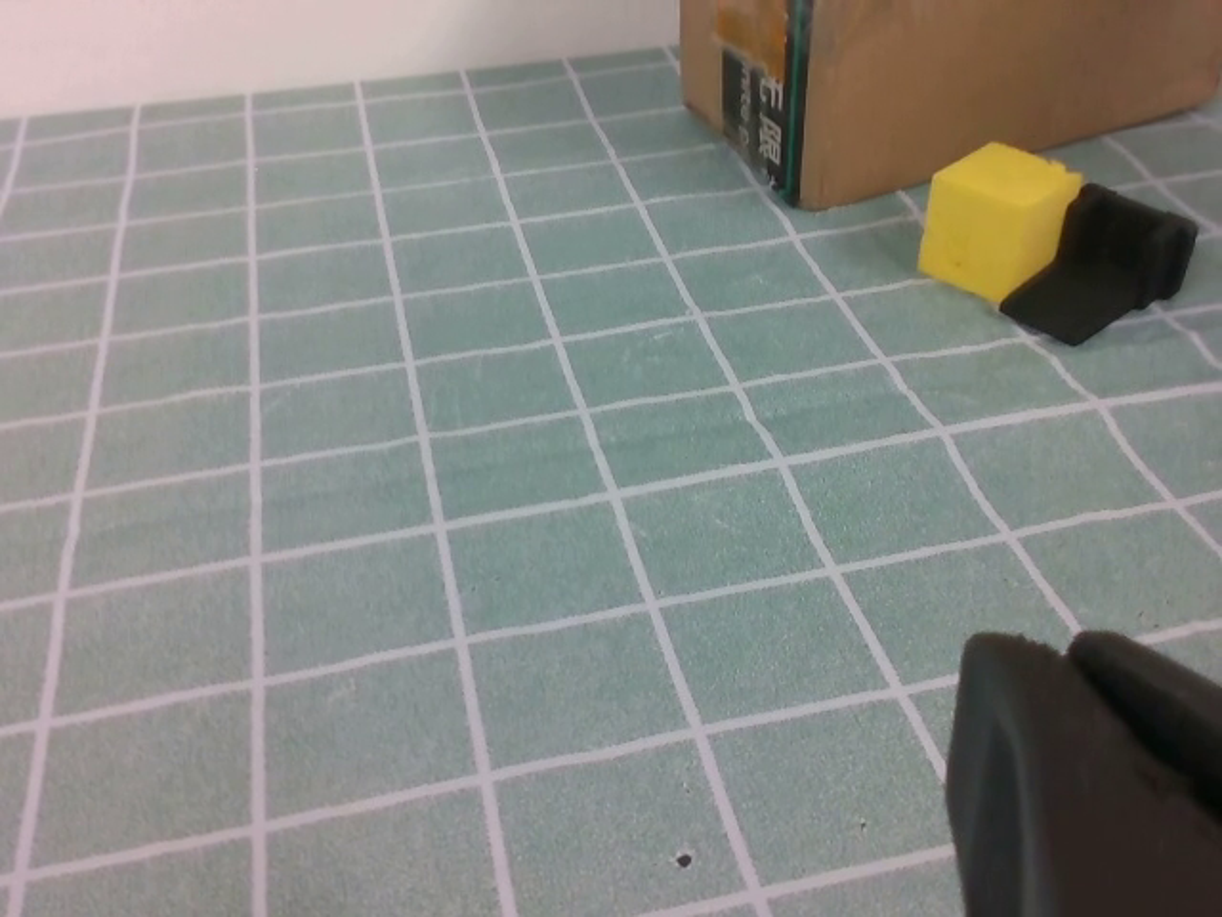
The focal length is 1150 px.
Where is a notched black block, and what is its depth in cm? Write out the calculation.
Position in the image: (1121, 258)
Edges: (1059, 340), (1151, 209)
Apparent span = sqrt((1151 - 1059)**2 + (340 - 209)**2) = 160 px
True span ~ 5.0 cm
Depth = focal length * true span / apparent span = 1150 * 5.0 / 160 = 35.9 cm
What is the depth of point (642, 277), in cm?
42.3
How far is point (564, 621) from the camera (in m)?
0.294
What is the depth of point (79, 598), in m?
0.315
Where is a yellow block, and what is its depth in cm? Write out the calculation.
Position in the image: (995, 220)
Edges: (965, 289), (1020, 151)
Apparent span = sqrt((1020 - 965)**2 + (289 - 151)**2) = 149 px
True span ~ 4.9 cm
Depth = focal length * true span / apparent span = 1150 * 4.9 / 149 = 37.8 cm
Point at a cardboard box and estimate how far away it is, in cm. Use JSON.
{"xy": [892, 86], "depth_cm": 43.2}
